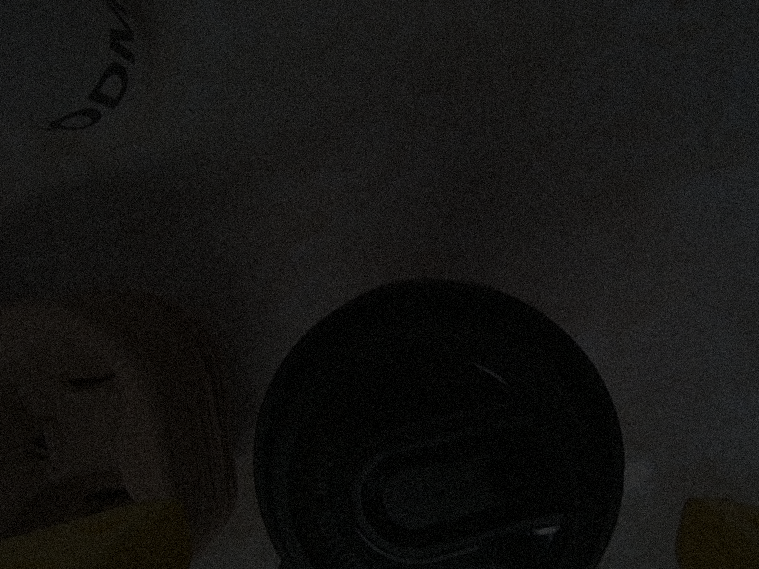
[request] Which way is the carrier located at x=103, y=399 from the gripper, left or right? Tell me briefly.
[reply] Easy: left.
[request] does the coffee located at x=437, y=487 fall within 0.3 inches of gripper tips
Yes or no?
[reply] No.
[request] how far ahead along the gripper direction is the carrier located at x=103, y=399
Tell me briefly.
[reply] Estimated 4.0 inches.
